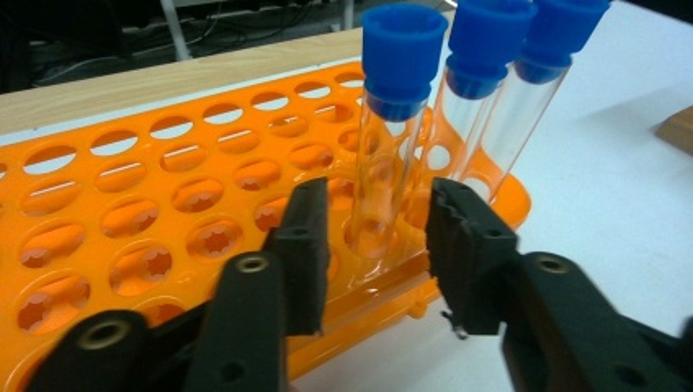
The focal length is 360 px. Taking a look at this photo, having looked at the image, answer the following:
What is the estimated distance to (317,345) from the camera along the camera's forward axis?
0.384 feet

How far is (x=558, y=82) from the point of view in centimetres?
9.4

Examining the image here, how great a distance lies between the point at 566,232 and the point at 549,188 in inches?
1.27

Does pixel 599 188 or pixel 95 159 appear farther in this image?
pixel 599 188

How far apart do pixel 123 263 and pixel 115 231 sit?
1.6cm

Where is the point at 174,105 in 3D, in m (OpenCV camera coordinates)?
(-0.079, -0.042, 0.161)

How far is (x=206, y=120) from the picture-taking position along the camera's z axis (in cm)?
16.2

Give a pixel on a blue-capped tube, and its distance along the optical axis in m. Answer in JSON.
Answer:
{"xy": [389, 139], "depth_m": 0.082}

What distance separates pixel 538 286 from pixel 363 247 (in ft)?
0.186

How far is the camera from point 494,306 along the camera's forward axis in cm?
7.5

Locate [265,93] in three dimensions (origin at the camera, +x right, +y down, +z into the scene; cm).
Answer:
(-4.0, -5.0, 17.4)

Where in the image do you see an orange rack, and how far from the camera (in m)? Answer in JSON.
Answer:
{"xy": [147, 237], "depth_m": 0.113}

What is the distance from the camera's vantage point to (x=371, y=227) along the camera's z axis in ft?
0.346

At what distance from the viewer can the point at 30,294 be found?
101mm

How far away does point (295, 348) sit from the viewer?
0.091m

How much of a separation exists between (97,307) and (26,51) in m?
1.913

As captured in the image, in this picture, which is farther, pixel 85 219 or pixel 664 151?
pixel 664 151

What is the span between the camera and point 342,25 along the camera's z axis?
165.9 cm

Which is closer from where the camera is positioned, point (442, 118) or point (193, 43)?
point (442, 118)
